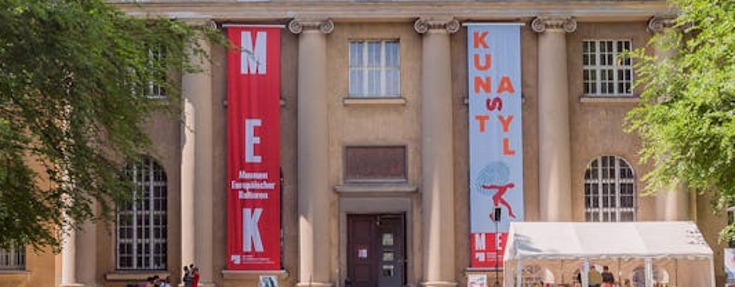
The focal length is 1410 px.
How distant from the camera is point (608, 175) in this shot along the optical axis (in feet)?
134

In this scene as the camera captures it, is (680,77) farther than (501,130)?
No

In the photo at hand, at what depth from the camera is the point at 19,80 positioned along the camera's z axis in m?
26.8

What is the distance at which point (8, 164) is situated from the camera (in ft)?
98.6

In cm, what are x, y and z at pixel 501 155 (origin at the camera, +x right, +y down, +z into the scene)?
(376, 33, 3978)

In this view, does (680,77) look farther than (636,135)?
No

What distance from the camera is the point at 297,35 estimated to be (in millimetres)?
40256

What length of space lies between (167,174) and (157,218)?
1.31 metres

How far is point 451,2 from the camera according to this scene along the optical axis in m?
39.8

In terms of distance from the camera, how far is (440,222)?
39476mm

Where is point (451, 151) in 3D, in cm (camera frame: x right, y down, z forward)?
(237, 21, 3991)

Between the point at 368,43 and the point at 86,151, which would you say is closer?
the point at 86,151

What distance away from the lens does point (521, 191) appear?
1562 inches

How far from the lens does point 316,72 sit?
131 feet

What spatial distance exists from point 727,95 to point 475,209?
36.0ft

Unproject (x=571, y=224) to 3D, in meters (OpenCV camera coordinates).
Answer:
(5.26, 2.08, 36.44)

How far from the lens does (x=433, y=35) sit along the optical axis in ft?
131

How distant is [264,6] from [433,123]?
19.0ft

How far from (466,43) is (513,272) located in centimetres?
700

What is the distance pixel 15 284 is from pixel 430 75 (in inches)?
527

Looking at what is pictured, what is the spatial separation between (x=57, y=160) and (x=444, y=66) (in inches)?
524
